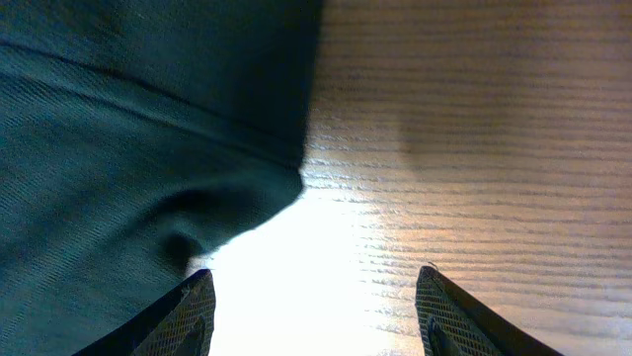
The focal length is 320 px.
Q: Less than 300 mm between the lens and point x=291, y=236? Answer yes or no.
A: Yes
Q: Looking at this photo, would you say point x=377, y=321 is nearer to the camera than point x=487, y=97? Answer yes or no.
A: No
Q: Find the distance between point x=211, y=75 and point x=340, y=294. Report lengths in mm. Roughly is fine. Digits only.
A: 108
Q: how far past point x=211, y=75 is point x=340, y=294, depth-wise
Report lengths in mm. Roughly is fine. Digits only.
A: 28
